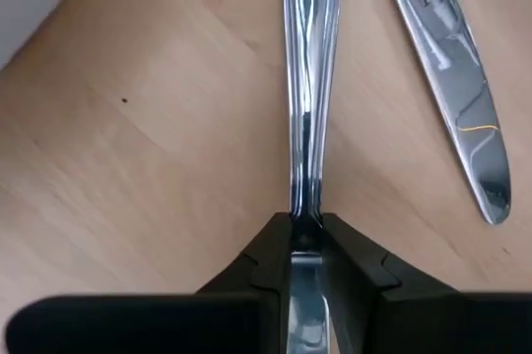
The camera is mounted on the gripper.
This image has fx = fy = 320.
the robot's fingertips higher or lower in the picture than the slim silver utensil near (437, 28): Lower
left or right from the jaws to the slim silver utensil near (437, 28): Right
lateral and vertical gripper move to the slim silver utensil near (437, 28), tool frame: Right: 48 mm, up: 66 mm
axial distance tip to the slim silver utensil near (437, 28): 30 mm
